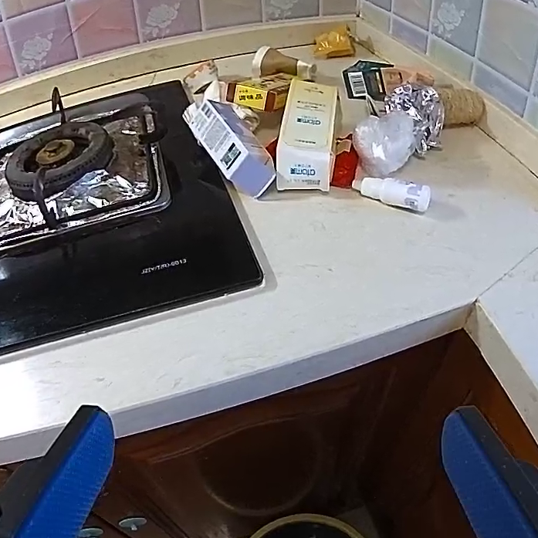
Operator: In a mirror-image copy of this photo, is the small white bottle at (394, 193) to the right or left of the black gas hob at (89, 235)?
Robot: Left.
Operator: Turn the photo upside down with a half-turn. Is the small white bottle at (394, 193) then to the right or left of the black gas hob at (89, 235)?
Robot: Left.
